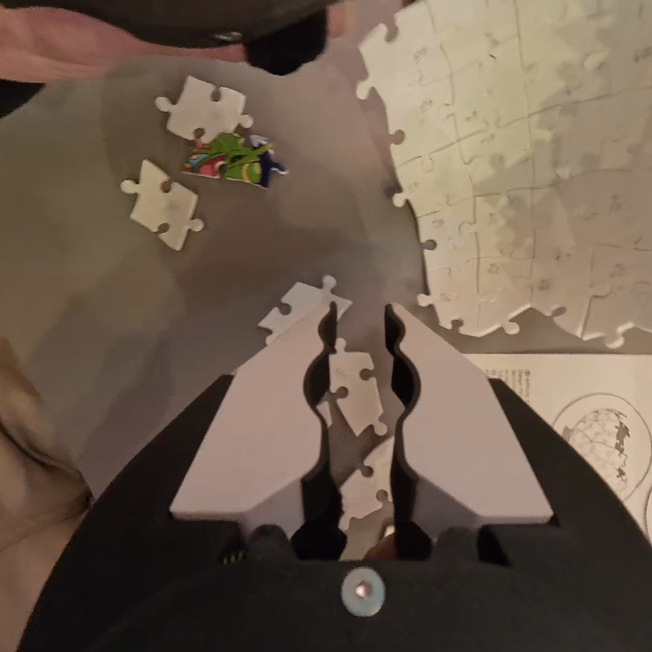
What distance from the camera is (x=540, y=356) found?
0.529ft

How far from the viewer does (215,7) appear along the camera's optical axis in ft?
0.226

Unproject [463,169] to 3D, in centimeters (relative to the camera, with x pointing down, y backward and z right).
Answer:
(-6.8, -15.8, 6.1)

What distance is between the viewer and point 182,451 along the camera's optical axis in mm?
76

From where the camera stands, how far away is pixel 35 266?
181mm

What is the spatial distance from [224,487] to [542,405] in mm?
151

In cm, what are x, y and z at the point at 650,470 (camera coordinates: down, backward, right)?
(6.8, -15.3, 15.2)

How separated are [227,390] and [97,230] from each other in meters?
0.133

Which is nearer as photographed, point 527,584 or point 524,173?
point 527,584

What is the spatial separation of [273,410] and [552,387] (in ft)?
0.460

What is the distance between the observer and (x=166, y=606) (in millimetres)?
49

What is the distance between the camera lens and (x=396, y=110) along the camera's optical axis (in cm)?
14.7

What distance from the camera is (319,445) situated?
0.075m

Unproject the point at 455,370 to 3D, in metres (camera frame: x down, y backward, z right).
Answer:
(0.012, -0.094, 0.035)

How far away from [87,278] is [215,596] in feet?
0.556

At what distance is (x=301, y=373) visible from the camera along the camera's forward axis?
96 mm

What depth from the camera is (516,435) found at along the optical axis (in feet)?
0.242

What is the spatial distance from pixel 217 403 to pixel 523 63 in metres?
0.153

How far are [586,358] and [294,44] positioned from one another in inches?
6.63
